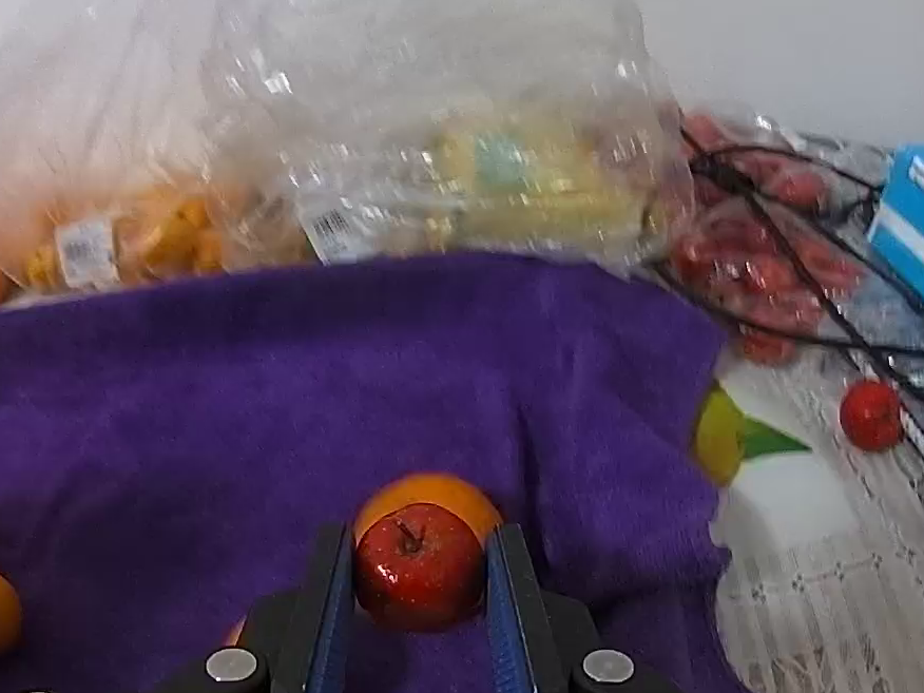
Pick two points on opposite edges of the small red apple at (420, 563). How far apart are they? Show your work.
Actual size ≈ 2.3 cm
Edge pixels: (420, 503), (420, 631)
Apparent size = 631 - 503 = 128 px
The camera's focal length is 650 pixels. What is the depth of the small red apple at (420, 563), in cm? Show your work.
Depth = focal length * actual size / apparent size = 650 * 2.3 / 128 = 11.7 cm
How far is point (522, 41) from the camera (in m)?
0.19
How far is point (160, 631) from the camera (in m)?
0.18
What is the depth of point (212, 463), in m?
0.24
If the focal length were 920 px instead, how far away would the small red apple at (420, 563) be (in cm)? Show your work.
Depth = focal length * actual size / apparent size = 920 * 2.3 / 128 = 16.5 cm
